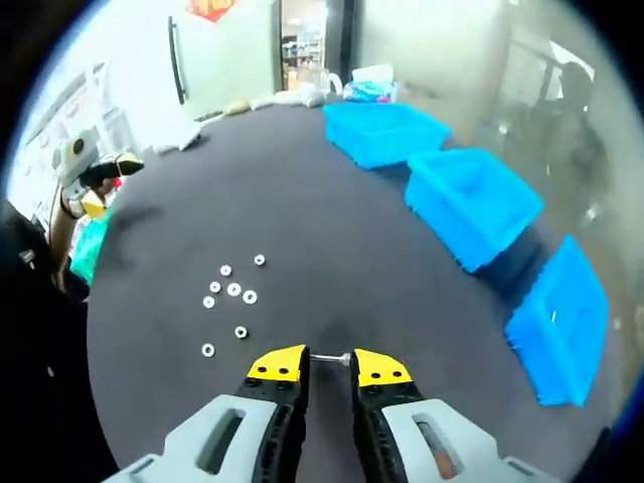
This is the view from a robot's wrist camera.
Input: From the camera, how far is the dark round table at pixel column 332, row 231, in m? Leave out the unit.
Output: 0.191
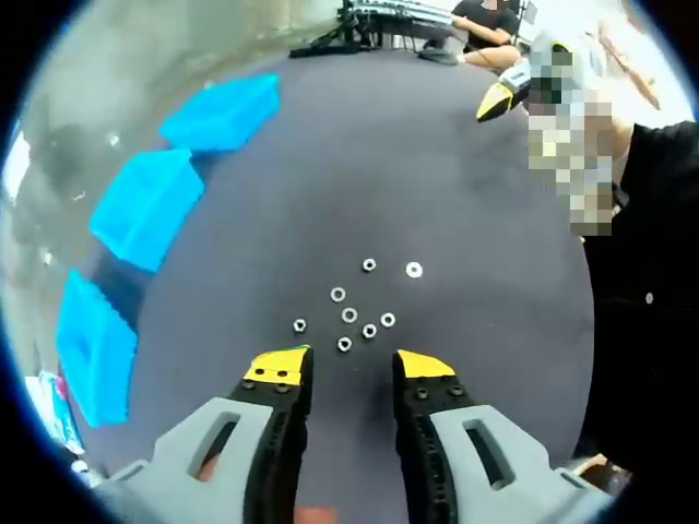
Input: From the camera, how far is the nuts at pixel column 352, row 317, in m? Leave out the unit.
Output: 0.146
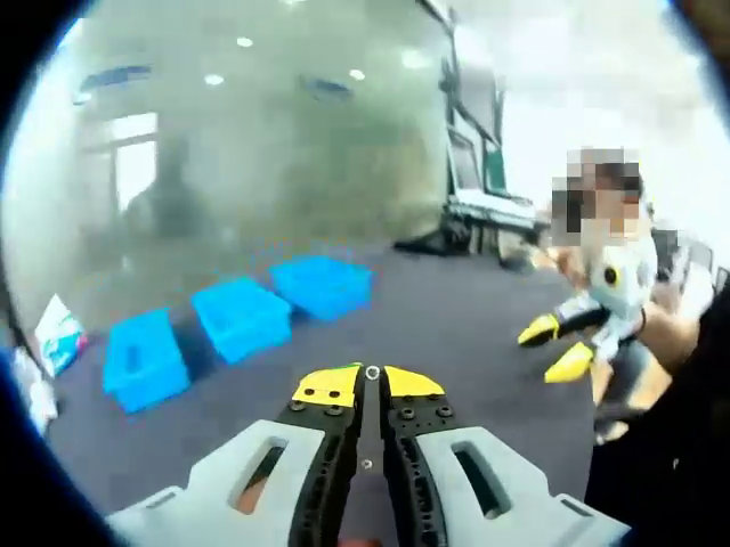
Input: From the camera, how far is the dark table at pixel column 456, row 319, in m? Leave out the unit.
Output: 0.373
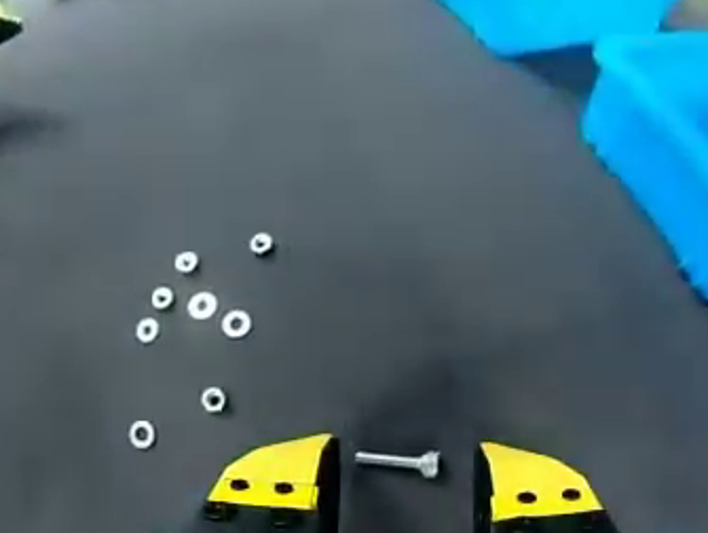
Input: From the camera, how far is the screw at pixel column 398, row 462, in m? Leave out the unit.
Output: 0.129
